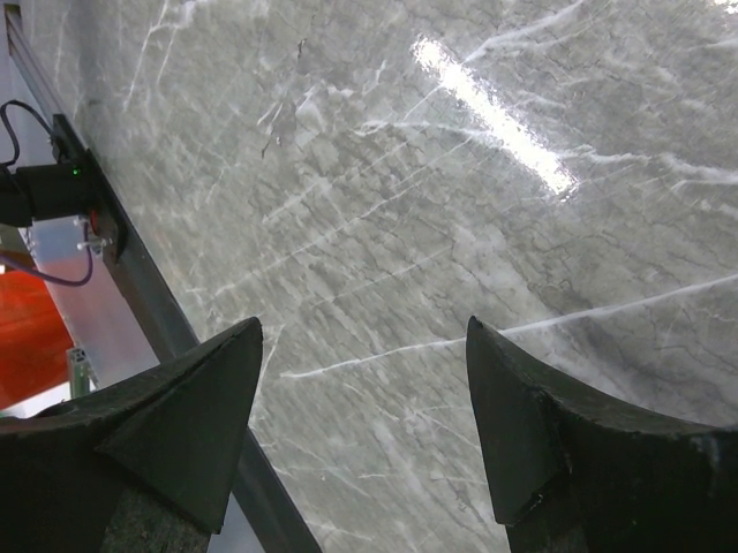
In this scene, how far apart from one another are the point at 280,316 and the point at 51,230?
2.277 ft

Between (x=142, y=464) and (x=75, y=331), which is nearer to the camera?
(x=142, y=464)

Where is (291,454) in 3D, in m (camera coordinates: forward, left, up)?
(0.370, 0.071, -0.148)

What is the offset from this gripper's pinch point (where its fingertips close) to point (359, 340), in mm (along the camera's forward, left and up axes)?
(117, 6, -21)

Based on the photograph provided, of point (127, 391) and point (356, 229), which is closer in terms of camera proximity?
point (127, 391)

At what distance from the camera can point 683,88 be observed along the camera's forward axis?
13.0 centimetres

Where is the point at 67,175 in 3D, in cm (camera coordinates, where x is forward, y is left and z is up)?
(51.0, 35.4, 11.2)

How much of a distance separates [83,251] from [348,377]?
0.572 metres

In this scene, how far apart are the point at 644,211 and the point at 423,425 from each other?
0.157 metres

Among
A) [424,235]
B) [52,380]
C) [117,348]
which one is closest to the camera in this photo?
[424,235]

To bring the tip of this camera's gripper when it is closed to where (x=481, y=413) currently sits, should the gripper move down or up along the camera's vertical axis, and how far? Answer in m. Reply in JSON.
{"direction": "down", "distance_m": 0.020}

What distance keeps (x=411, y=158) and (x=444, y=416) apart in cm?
13.1

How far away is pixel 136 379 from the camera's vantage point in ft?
0.309

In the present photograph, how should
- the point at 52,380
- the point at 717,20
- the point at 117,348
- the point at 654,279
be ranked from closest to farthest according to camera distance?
1. the point at 717,20
2. the point at 654,279
3. the point at 117,348
4. the point at 52,380

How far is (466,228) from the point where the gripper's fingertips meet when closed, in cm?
7.3

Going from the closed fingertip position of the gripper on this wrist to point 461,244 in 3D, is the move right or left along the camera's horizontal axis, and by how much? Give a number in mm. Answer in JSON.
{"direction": "right", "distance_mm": 42}

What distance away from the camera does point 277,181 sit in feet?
0.921

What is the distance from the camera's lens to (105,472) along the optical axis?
65 mm

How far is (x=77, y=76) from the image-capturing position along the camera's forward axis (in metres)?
0.487

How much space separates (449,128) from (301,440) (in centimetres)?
26.5

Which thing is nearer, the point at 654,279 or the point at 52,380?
the point at 654,279

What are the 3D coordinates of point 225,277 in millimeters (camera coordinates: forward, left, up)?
(366, 124, -3)

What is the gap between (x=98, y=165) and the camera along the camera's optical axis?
51.7 cm

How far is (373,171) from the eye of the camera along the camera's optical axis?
223mm

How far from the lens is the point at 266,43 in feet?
0.831

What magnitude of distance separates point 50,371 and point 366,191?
1298 millimetres

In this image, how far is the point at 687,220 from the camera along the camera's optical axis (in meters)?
0.138
